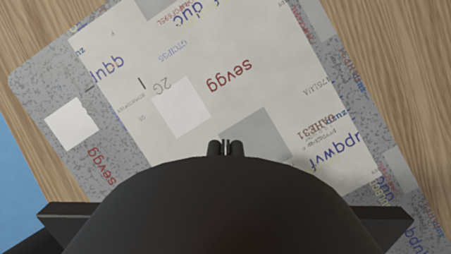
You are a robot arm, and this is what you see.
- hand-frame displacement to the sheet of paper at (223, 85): 0.1in to the left, 0.9in up, 3.1in forward
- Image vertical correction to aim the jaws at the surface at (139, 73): up
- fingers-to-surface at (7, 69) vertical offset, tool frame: 1.4in up
